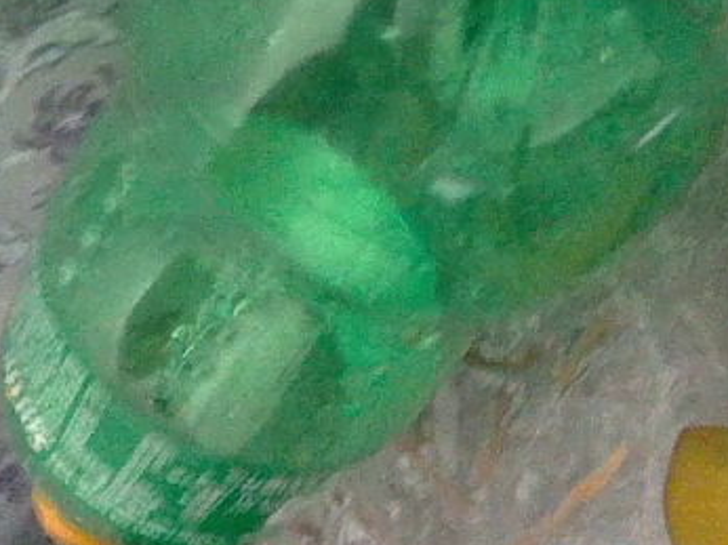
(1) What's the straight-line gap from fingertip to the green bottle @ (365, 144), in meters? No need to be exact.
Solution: 0.04
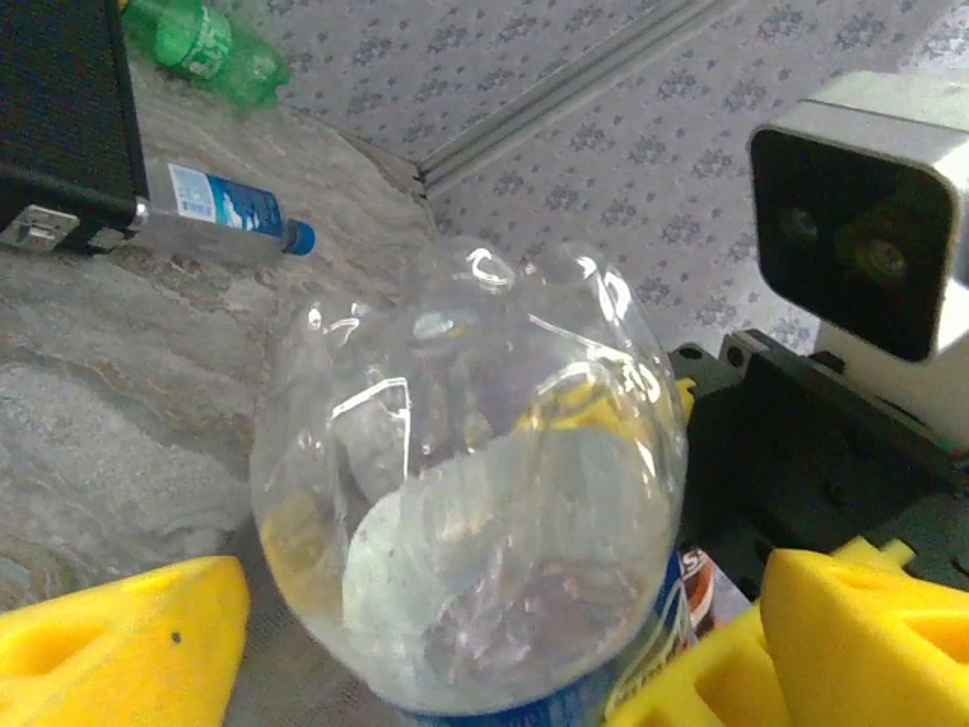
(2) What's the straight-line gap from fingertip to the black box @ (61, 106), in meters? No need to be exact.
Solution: 0.40
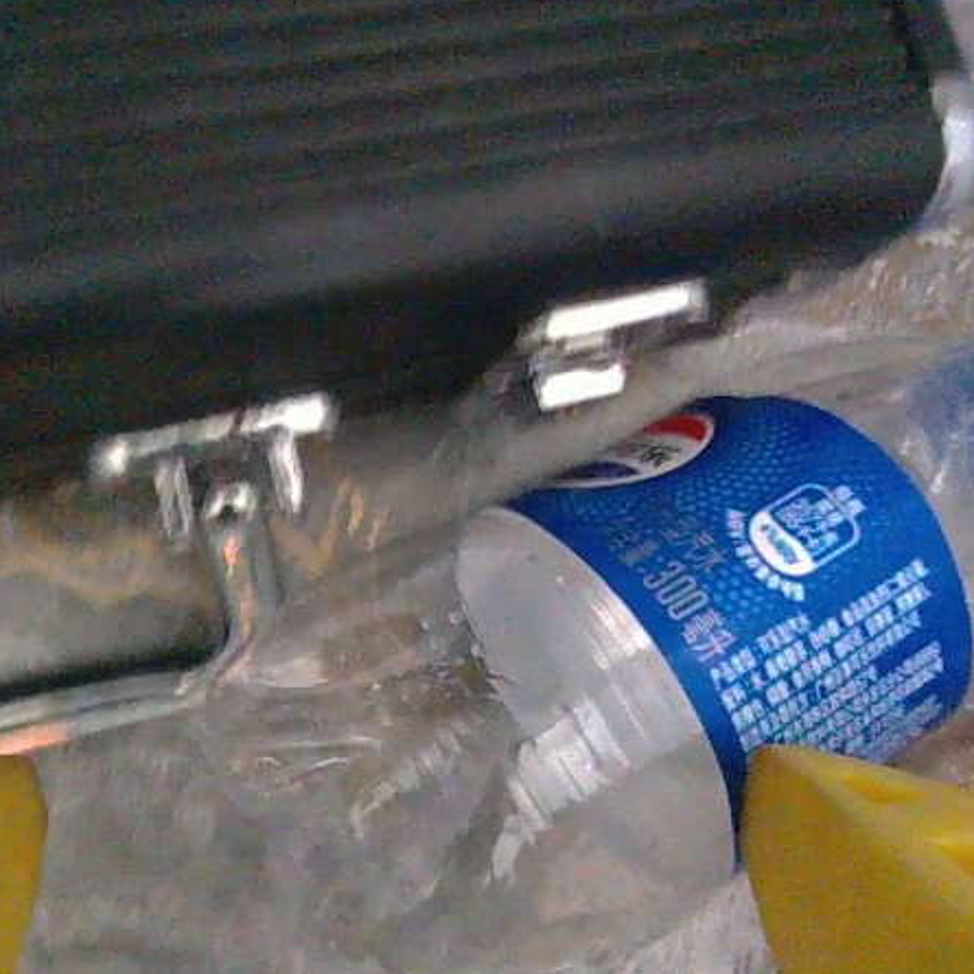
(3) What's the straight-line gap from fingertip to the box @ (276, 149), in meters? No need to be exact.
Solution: 0.07
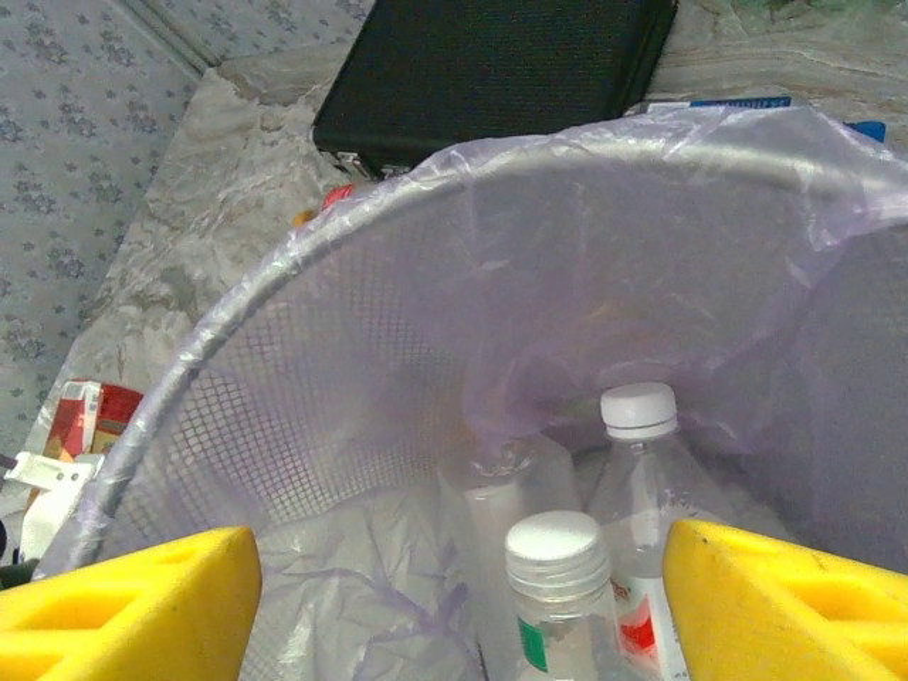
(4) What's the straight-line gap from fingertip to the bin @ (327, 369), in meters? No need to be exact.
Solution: 0.11
